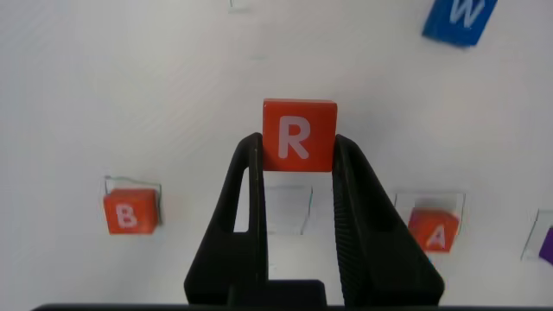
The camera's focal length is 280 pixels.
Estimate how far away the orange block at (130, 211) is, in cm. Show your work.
Actual size ≈ 3.4 cm
Endpoints: (104, 211), (156, 211)
Size in pixels = 156 - 104 = 52 px
Distance = focal length · actual size / size in pixels = 280 · 3.4 / 52 = 18.3 cm
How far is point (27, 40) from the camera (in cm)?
17.3
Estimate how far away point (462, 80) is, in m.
0.19
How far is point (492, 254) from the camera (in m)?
0.24
